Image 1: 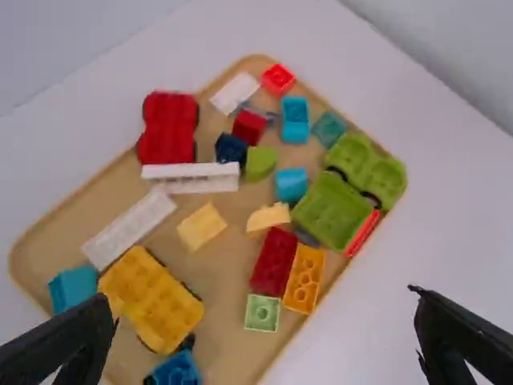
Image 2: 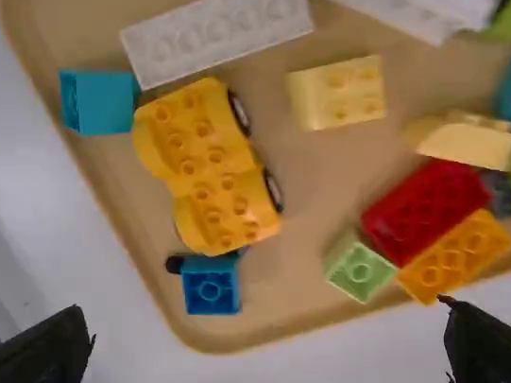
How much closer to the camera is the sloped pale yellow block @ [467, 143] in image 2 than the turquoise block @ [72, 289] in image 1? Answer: 100 millimetres
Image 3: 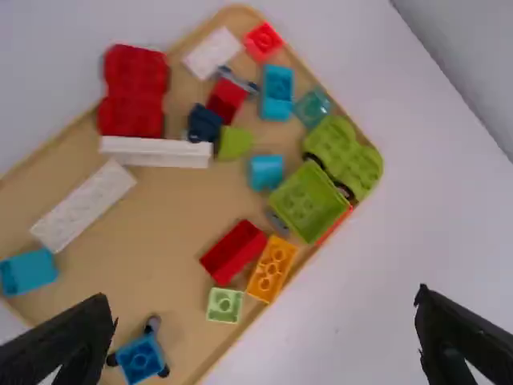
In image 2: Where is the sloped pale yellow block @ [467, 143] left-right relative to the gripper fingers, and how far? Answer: 99 millimetres to the right
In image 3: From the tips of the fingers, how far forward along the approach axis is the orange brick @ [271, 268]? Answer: 186 millimetres
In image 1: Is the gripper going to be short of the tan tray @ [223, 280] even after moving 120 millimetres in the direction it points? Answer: Yep
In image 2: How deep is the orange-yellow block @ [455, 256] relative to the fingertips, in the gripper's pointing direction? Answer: 104 millimetres
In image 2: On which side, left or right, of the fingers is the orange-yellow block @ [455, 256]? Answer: Right
